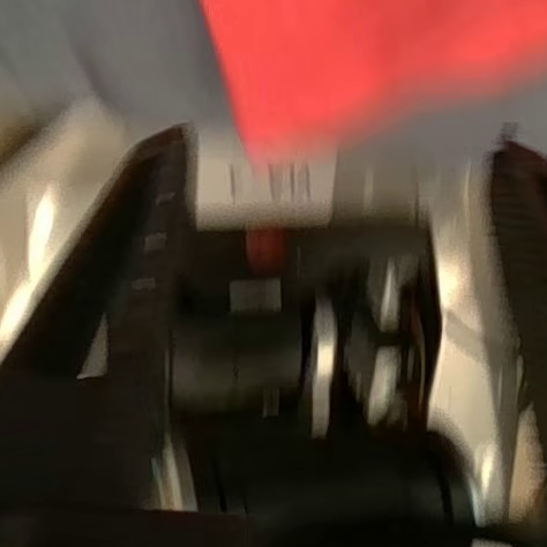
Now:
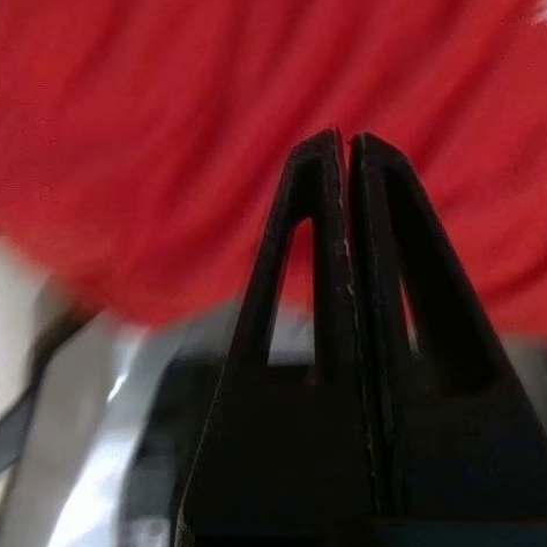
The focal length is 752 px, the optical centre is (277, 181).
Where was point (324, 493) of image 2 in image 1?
on the gripper
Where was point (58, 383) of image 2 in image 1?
out of view
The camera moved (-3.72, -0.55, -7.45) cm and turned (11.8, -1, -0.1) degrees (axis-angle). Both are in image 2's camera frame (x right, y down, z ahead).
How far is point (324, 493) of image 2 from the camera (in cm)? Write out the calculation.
In image 1: it moves with the camera, so can't triangulate
Depth ~ 7.6 cm
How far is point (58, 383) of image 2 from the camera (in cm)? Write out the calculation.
In image 1: out of view, so can't triangulate
Depth ~ 57.2 cm
